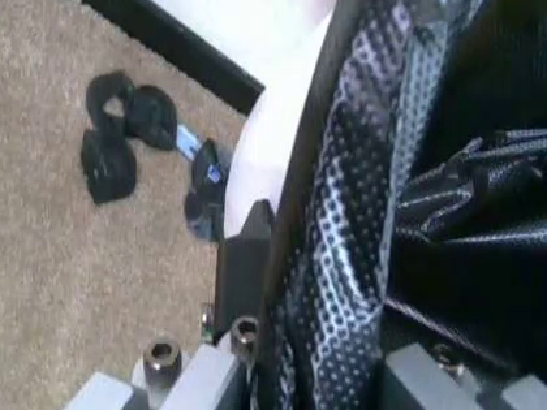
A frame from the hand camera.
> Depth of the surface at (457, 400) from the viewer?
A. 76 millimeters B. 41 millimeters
A
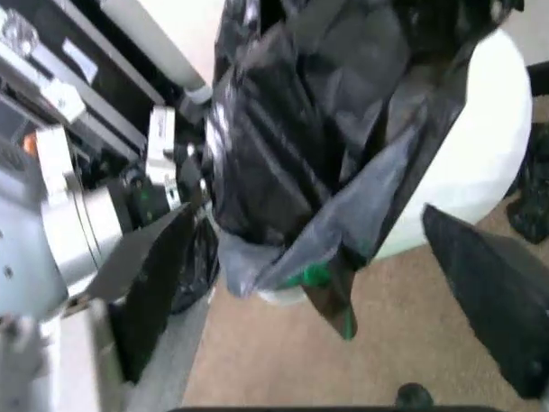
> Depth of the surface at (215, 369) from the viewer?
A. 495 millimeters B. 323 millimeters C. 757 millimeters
C
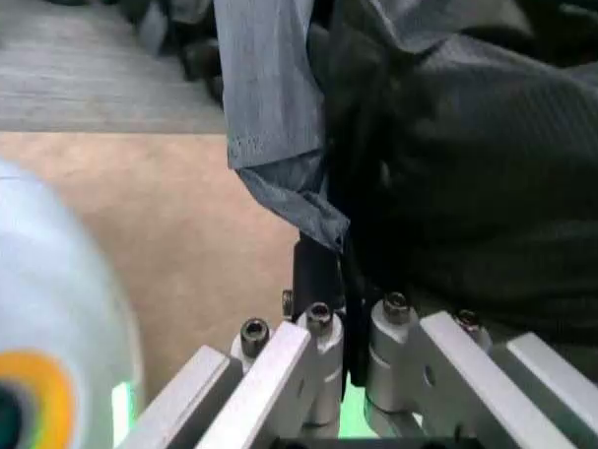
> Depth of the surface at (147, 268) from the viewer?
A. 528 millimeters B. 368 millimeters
A
